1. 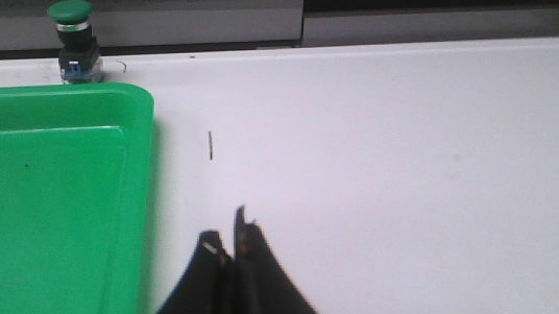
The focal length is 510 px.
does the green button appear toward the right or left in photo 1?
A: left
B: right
A
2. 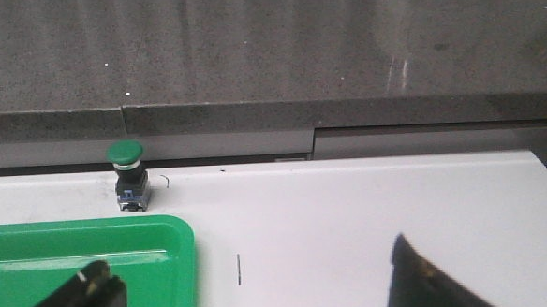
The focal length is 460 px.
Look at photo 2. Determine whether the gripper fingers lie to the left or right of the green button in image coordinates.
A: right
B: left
A
